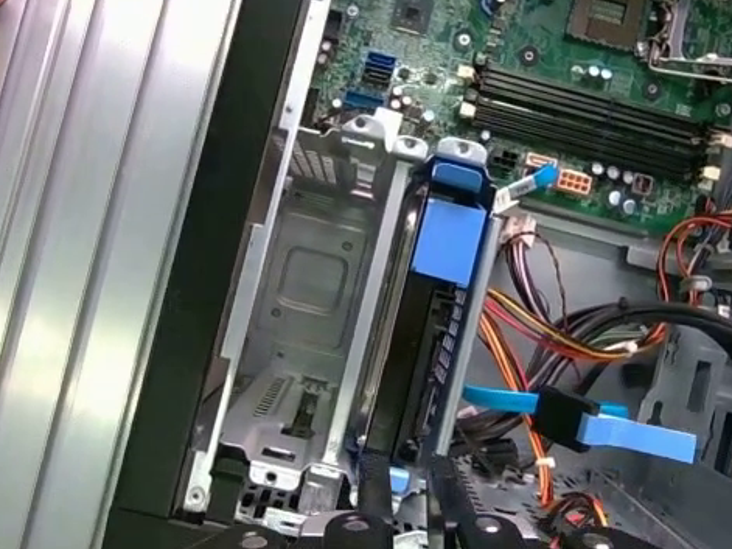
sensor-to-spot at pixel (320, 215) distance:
36.2 cm
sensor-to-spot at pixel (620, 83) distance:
35.0 cm
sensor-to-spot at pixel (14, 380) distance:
36.7 cm
